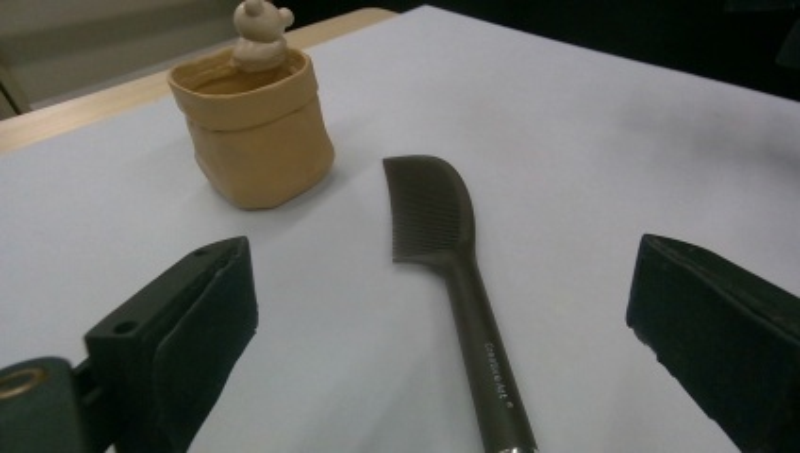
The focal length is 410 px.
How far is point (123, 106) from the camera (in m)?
0.381
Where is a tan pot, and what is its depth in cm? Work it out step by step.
Position in the image: (253, 112)
Endpoints: (195, 147), (318, 104)
Span in pixels = sqrt((318 - 195)^2 + (147 - 104)^2) = 130 px
True span: about 7.3 cm
Depth = focal length * true span / span in pixels = 410 * 7.3 / 130 = 23.0 cm
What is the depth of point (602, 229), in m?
0.261
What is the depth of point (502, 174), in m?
0.297
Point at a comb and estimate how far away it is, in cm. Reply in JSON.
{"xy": [429, 195], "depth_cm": 26.6}
